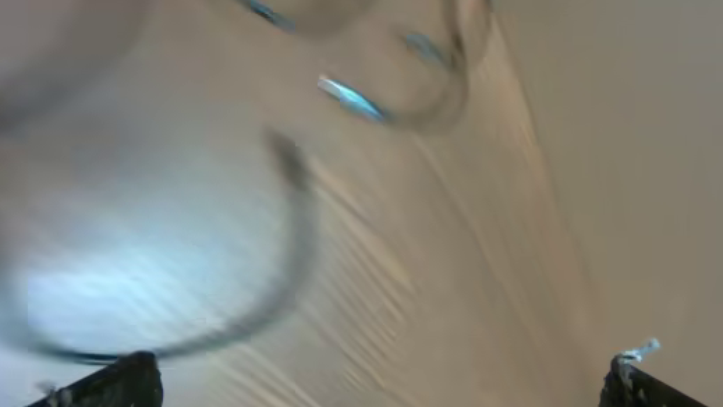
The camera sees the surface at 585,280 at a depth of 25.5 inches.
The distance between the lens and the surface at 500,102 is 17.8 inches.
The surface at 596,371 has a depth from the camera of 28.3 inches.
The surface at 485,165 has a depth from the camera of 17.4 inches.
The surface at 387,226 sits 13.9 inches from the camera.
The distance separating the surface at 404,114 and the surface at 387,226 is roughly 3.5 inches.
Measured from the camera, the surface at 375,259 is 13.6 inches away.
